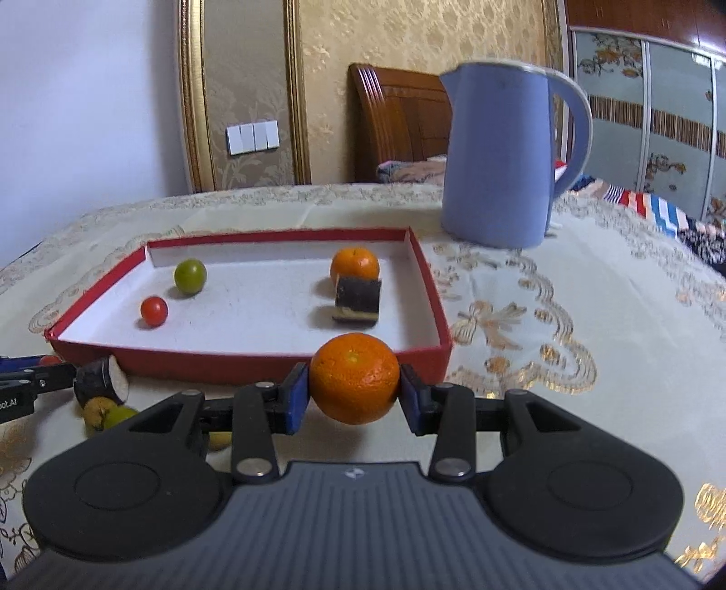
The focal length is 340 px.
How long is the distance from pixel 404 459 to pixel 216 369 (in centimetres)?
12.4

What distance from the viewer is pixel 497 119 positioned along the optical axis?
0.33m

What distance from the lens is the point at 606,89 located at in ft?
6.93

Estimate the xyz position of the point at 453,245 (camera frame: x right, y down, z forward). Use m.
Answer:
(0.118, -0.052, 0.391)

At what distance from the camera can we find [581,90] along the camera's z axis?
0.988 ft

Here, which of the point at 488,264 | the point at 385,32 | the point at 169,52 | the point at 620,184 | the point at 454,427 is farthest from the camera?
the point at 620,184

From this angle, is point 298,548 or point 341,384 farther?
point 341,384

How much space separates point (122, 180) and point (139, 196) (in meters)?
0.08

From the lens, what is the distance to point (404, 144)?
4.066 feet

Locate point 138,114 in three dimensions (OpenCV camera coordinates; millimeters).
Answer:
(-664, -536, 780)

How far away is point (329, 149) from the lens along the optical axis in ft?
3.92

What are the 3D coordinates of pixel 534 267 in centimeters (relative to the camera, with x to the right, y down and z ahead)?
(19.9, -2.4, 33.7)

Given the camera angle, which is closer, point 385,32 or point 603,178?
point 385,32

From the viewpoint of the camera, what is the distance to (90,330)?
9.93 inches

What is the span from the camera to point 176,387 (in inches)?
8.07

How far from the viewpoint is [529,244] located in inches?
15.12

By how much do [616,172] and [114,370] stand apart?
370.6 centimetres

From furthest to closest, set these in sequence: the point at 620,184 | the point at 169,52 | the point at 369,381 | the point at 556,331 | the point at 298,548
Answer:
1. the point at 620,184
2. the point at 169,52
3. the point at 556,331
4. the point at 369,381
5. the point at 298,548

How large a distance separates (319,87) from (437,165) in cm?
53.0

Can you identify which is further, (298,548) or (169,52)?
(169,52)

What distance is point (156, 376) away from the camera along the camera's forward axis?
8.15 inches

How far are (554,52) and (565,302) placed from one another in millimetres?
2886

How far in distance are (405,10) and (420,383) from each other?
5.382 feet
